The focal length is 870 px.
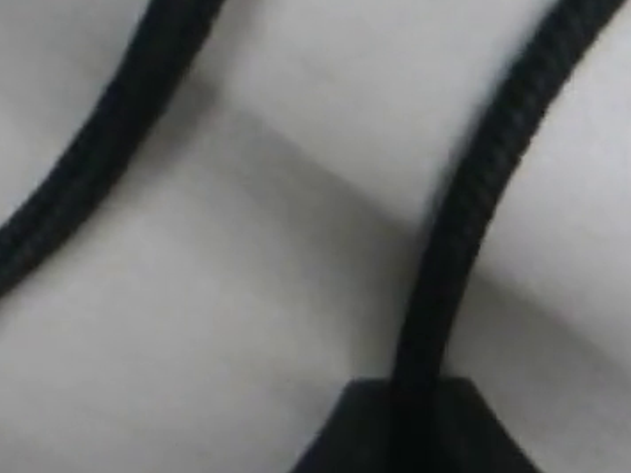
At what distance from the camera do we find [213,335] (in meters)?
0.125

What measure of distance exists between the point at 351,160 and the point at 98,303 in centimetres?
4.1

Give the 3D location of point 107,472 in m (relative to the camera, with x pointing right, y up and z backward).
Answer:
(-0.031, -0.035, -0.132)

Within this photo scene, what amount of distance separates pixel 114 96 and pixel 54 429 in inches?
2.02

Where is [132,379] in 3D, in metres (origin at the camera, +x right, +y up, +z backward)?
(-0.026, -0.021, -0.128)

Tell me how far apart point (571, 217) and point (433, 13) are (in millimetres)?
33

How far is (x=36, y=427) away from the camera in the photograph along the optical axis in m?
0.131

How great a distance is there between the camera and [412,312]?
0.377 ft

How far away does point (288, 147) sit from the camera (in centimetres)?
11.6

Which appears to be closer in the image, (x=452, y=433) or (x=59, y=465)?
(x=452, y=433)

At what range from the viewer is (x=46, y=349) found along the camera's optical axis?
127mm

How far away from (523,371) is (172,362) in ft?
0.164

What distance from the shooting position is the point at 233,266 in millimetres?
122

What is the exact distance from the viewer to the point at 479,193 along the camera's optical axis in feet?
0.359

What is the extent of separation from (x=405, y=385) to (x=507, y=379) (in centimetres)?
1.6

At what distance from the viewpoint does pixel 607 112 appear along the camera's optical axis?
11.1 cm

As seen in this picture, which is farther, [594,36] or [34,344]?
[34,344]

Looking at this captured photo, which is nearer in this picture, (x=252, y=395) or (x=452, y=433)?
(x=452, y=433)

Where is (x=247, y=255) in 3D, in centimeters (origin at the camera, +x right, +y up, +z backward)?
(-0.9, -0.3, -12.1)

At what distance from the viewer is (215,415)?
128 millimetres

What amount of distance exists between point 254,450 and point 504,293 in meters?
0.043
